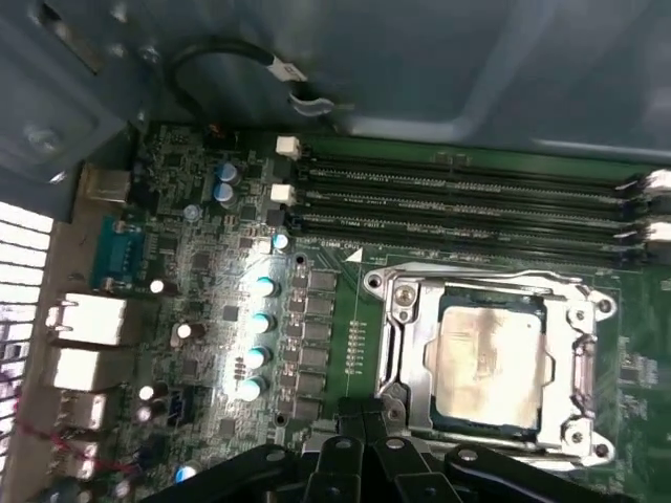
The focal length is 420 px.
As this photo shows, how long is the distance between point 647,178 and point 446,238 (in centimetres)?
8.1

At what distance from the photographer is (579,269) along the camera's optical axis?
0.559ft

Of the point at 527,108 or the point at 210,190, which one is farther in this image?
the point at 210,190

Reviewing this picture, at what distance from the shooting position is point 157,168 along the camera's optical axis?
18.7cm

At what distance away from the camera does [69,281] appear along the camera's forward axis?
15.6 centimetres

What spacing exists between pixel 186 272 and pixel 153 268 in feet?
0.048

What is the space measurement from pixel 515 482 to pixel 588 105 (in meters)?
0.124

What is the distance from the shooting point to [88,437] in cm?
15.8

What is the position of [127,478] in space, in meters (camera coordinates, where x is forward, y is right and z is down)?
(0.159, -0.079, 0.086)

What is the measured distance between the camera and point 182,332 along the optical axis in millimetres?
164

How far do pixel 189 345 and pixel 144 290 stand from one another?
0.031 metres

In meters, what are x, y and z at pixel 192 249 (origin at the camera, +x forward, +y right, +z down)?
(0.181, -0.061, -0.003)

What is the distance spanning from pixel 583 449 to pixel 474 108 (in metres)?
0.136

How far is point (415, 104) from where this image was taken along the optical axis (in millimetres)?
162

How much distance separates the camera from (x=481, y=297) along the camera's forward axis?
0.168 meters

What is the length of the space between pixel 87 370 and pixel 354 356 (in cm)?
10.0

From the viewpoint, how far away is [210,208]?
0.600 ft

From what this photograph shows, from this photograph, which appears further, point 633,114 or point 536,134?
point 536,134

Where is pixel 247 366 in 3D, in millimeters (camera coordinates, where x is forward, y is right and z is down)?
(164, -34, 44)

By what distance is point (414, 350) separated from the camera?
6.47 inches
